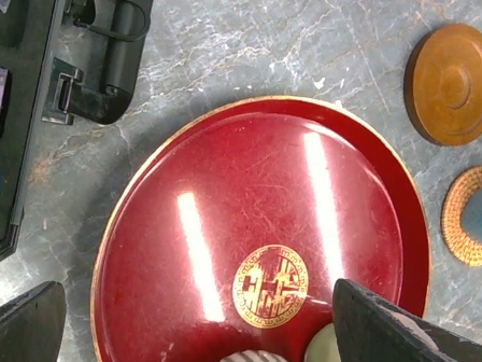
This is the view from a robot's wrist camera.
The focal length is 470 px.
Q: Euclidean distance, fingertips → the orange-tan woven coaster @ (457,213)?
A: Roughly 39.6 cm.
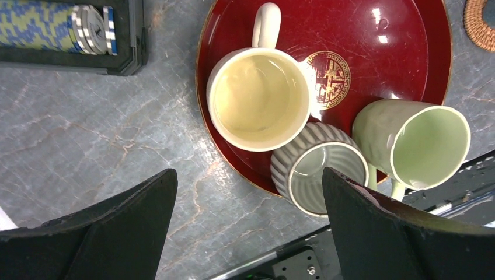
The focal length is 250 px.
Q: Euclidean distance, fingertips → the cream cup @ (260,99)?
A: Roughly 16.3 cm.
